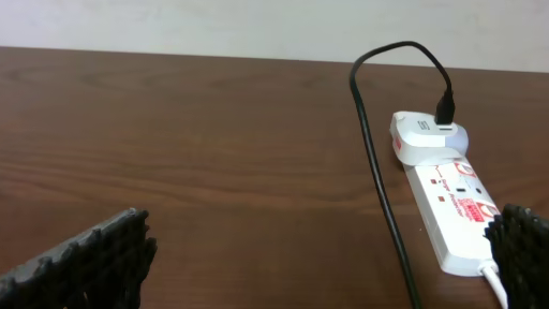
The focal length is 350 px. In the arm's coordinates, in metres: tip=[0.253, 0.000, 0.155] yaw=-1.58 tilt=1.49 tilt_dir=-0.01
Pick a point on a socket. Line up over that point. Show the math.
Socket: at (451, 199)
Where the gripper would land: below the picture
Gap right in the picture ~ 0.125 m
Gap up in the picture ~ 0.165 m
Picture right, in the arm's axes = (cos(yaw), sin(yaw)) = (cos(-1.58), sin(-1.58)) = (-0.009, -1.000)
Picture up, in the arm's axes = (-sin(yaw), cos(yaw)) = (1.000, -0.009)
Move = gap right * picture right + gap up * picture up = 0.125 * (-0.009, -1.000) + 0.165 * (1.000, -0.009) = (0.164, -0.126) m
New position = tip + move = (0.253, 0.000) + (0.164, -0.126) = (0.417, -0.126) m
Distance to move = sqrt(0.164**2 + (-0.126)**2) = 0.207 m
Lined up before moving (within 0.02 m)? 0.207 >= 0.02, so no
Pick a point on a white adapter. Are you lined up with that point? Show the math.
White adapter: at (426, 132)
Where the gripper would land: below the picture
Gap right in the picture ~ 0.113 m
Gap up in the picture ~ 0.223 m
Picture right, in the arm's axes = (cos(yaw), sin(yaw)) = (cos(-1.58), sin(-1.58)) = (-0.009, -1.000)
Picture up, in the arm's axes = (-sin(yaw), cos(yaw)) = (1.000, -0.009)
Move = gap right * picture right + gap up * picture up = 0.113 * (-0.009, -1.000) + 0.223 * (1.000, -0.009) = (0.222, -0.115) m
New position = tip + move = (0.253, 0.000) + (0.222, -0.115) = (0.475, -0.115) m
Distance to move = sqrt(0.222**2 + (-0.115)**2) = 0.250 m
Lined up (within 0.02 m)? 0.250 >= 0.02, so no
